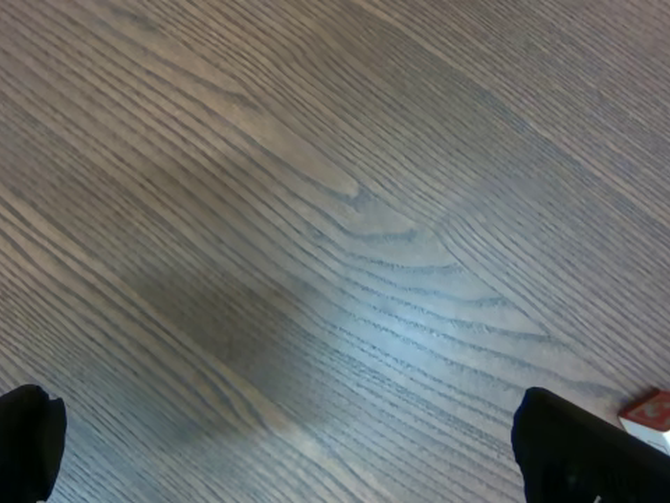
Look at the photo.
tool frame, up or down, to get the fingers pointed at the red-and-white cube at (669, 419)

Down.

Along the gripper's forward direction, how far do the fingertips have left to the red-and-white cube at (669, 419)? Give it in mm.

94 mm.

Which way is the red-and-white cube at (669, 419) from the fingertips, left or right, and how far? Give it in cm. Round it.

20 cm to the right.

